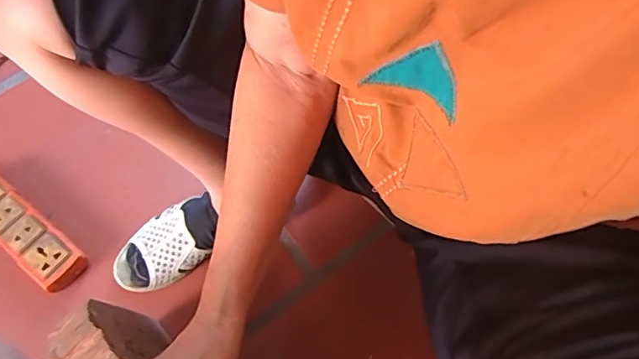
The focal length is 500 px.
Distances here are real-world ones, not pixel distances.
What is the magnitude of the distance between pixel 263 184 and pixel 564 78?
20.7cm

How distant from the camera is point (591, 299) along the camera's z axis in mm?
281

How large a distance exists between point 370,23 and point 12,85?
682 millimetres

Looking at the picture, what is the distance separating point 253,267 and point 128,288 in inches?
13.31

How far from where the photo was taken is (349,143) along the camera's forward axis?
0.39 m

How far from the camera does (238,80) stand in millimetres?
388

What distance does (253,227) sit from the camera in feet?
1.15

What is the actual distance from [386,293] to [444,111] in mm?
365

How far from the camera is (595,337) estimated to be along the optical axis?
0.833 feet

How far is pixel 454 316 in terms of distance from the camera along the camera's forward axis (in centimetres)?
36.8

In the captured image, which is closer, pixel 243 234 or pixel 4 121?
pixel 243 234

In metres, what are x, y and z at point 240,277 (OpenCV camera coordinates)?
(-0.055, 0.069, 0.341)

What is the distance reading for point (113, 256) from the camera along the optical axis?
2.069 ft

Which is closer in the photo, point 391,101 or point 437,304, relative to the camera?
point 391,101

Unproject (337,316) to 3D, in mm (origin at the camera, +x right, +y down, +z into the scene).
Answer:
(23, 175, 621)

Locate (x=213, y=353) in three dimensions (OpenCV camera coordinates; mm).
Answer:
(-69, 113, 313)

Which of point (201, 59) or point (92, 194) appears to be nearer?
point (201, 59)

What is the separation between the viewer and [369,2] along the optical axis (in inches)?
10.47

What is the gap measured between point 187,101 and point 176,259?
10.77 inches

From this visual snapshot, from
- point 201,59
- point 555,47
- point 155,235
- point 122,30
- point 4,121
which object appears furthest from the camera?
point 4,121

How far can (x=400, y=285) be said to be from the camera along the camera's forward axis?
2.064 feet

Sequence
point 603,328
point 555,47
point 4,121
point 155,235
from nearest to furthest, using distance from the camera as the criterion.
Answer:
1. point 555,47
2. point 603,328
3. point 155,235
4. point 4,121

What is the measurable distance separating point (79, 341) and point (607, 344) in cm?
36.8
